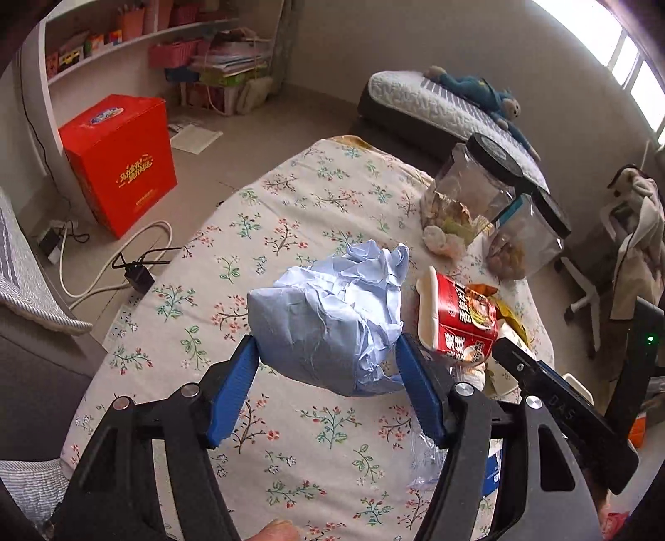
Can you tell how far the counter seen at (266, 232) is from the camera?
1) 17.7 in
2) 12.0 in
2) 12.0 in

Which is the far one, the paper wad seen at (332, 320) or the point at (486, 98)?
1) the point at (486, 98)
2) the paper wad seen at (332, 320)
1) the point at (486, 98)

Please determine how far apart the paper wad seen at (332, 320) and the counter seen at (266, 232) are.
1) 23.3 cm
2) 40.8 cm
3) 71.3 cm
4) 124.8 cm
1) 23.3 cm

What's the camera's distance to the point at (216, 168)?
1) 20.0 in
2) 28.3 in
2) 28.3 in

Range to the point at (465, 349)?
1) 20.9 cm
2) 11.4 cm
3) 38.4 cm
1) 20.9 cm

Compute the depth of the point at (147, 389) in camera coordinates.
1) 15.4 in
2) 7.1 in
2) 7.1 in

